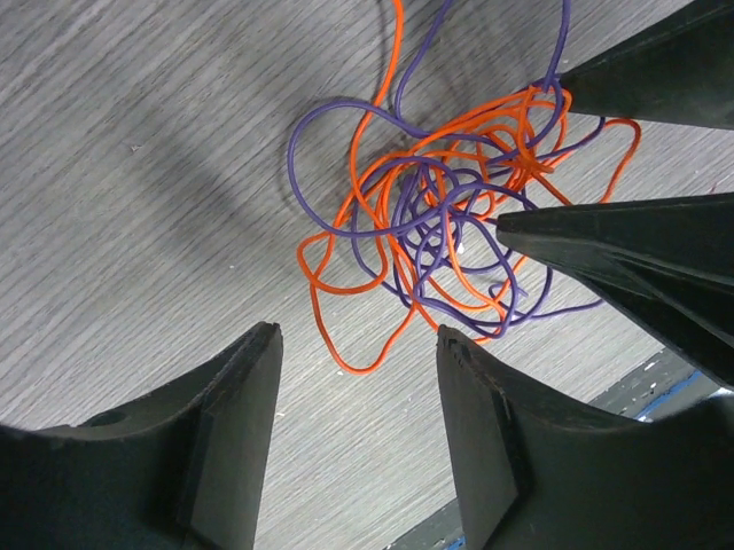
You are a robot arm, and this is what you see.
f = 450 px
Operator: How far does the camera sit from pixel (436, 164) in millimetres? No need to be exact. Format: JSON
Robot: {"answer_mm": 155}
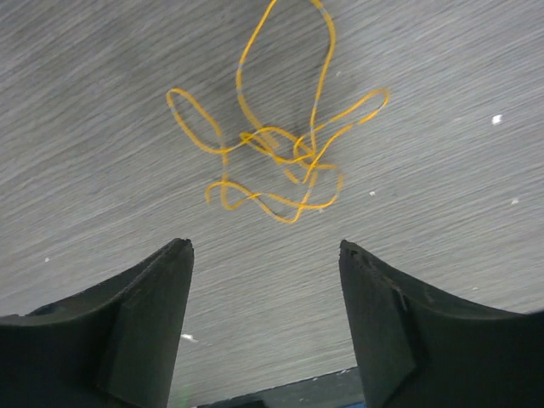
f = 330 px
Operator: How far does the camera sit from pixel (378, 343) in millimetres? No need to be exact. Format: JSON
Robot: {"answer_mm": 95}
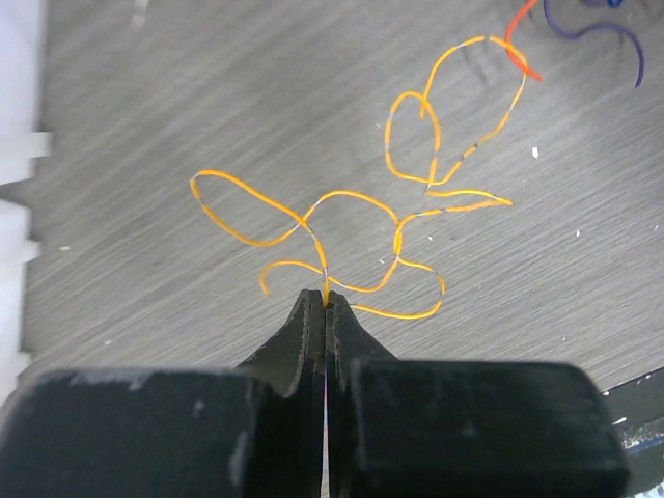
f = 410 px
Operator: How far does the camera sit from pixel (466, 334) in millimetres? No need to be exact. Format: JSON
Robot: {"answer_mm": 285}
